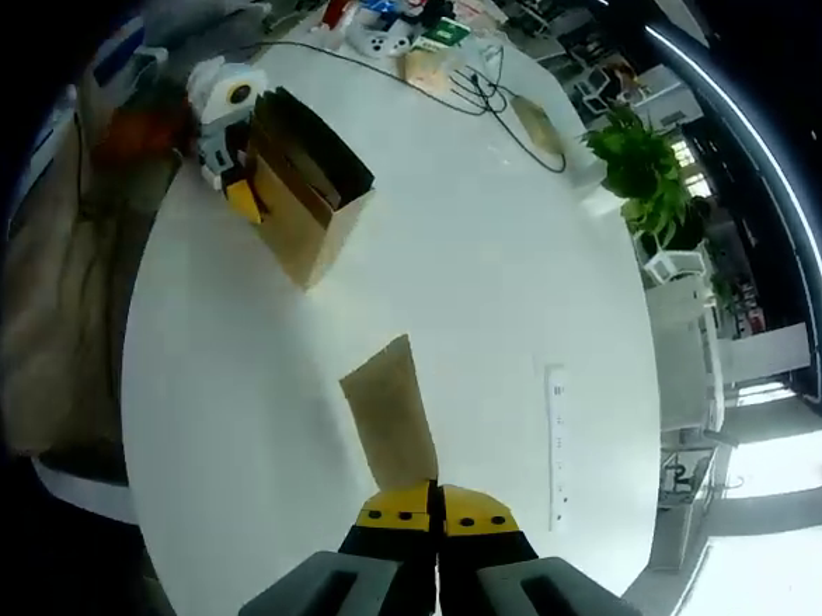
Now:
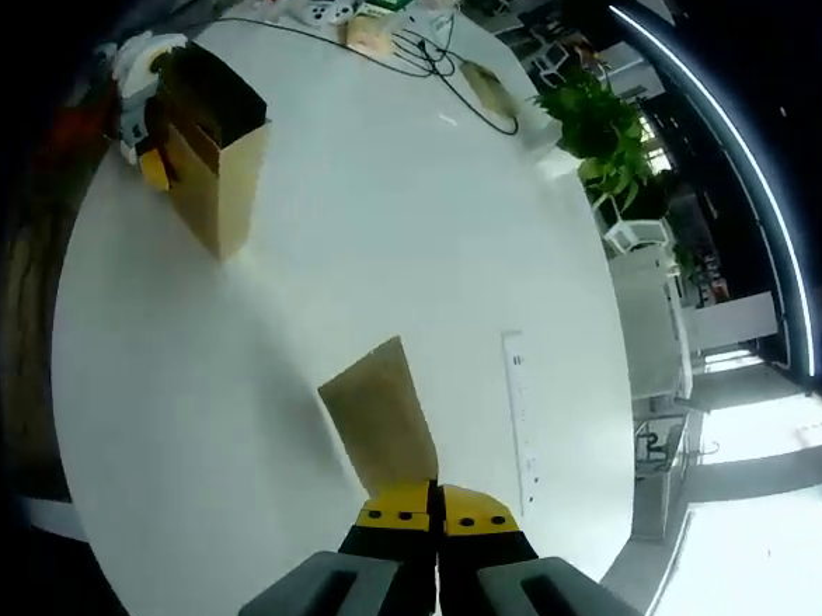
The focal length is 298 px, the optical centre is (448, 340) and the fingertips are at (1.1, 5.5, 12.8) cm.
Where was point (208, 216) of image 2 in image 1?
[302, 254]
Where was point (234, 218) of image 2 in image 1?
[326, 257]
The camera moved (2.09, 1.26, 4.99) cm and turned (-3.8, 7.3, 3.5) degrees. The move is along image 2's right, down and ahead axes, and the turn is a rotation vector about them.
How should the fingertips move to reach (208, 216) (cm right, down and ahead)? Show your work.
Same point in image 1: (302, 254)
Lens distortion: too large to triangulate
Depth by eye ≈ 15.0 cm
Right of the camera ≈ -17.6 cm
Down from the camera ≈ -9.1 cm
From the fingertips = (right, down, depth) - fingertips = (-17.6, -9.1, 15.0) - (1.1, 5.5, 12.8) = (-18.7, -14.6, 2.2) cm
Would closing now pinch that exact spot? no
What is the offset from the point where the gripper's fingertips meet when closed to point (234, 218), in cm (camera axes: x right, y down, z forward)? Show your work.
Same point in image 1: (326, 257)
Lens distortion: too large to triangulate
Depth by eye ≈ 16.7 cm
Right of the camera ≈ -16.1 cm
Down from the camera ≈ -9.2 cm
From the fingertips = (right, down, depth) - fingertips = (-16.1, -9.2, 16.7) - (1.1, 5.5, 12.8) = (-17.2, -14.7, 3.9) cm
Would closing now pinch that exact spot? no
